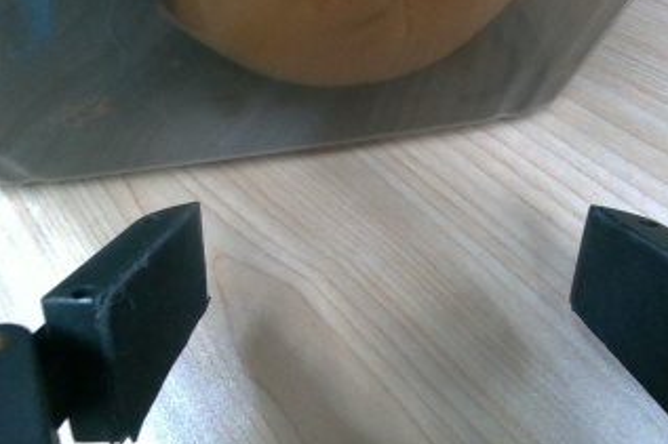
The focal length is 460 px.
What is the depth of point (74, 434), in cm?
6.6
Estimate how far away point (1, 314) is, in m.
0.118
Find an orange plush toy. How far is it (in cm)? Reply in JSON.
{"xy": [323, 19], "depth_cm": 9.5}
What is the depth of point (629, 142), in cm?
14.1
